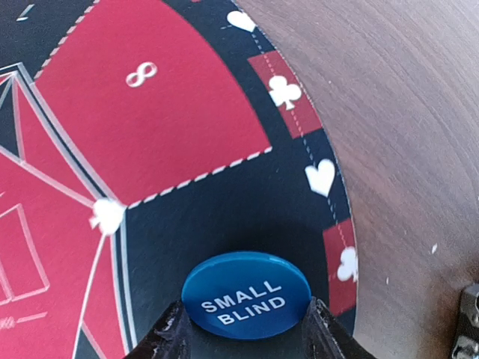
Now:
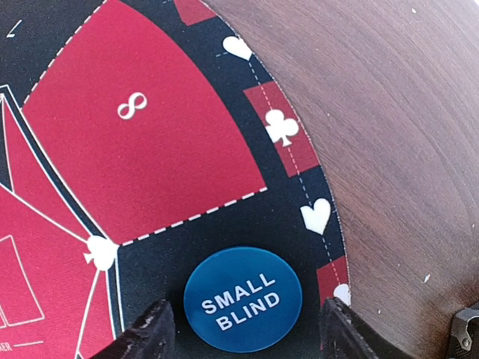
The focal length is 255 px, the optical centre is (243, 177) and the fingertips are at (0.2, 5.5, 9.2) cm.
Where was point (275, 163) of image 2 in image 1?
[279, 125]
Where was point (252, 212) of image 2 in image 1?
[257, 172]
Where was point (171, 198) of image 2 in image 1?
[178, 159]
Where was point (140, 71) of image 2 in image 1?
[148, 43]
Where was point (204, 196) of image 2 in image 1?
[211, 156]
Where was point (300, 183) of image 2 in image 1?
[304, 145]
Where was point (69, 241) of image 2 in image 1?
[76, 207]
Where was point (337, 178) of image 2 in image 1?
[340, 142]
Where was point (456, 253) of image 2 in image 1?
[462, 224]
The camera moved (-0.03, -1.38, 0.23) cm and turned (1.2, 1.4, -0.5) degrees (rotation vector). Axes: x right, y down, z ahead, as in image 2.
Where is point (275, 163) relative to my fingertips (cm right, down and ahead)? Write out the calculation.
Match in image 1: (279, 125)
Lens distortion: small
Without the rotation = (279, 125) rotated by (-1.2, -1.4, 0.5) degrees = (273, 131)
Shift in y = 131 - 163 = -32 px
Pixels from centre = 131 - 177 = -46 px
Depth = (focal length × move down - pixels from centre × move ahead) / shift = (255 × (-1.38) - (-46) × 0.23) / (-32) = (-351.9 - (-10.58)) / (-32) = -341.32 / (-32) = 10.7 cm
Right of the camera = (x - centre x) × depth / focal length = (275 - 243) × 10.7 / 255 = 1.3 cm
Down from the camera = (y - centre y) × depth / focal length = (163 - 177) × 10.7 / 255 = -0.6 cm
Offset = (right, down, depth) - fingertips = (1.3, -0.6, 10.7) - (0.2, 5.5, 9.2) = (1.1, -6.1, 1.5) cm
If I closed now, would that point be between the fingertips? no
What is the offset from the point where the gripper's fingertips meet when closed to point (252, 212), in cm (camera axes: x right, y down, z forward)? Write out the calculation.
Match in image 1: (257, 172)
Lens distortion: small
Without the rotation = (257, 172) rotated by (-1.2, -1.4, 0.5) degrees = (251, 177)
Shift in y = 177 - 212 = -35 px
Pixels from centre = 177 - 177 = 0 px
Depth = (focal length × move down - pixels from centre × move ahead) / shift = (255 × (-1.38) - 0 × 0.23) / (-35) = (-351.9 - 0) / (-35) = -351.9 / (-35) = 10.1 cm
Right of the camera = (x - centre x) × depth / focal length = (252 - 243) × 10.1 / 255 = 0.4 cm
Down from the camera = (y - centre y) × depth / focal length = (212 - 177) × 10.1 / 255 = 1.4 cm
Offset = (right, down, depth) - fingertips = (0.4, 1.4, 10.1) - (0.2, 5.5, 9.2) = (0.2, -4.1, 0.9) cm
If I closed now, would that point be between the fingertips? no
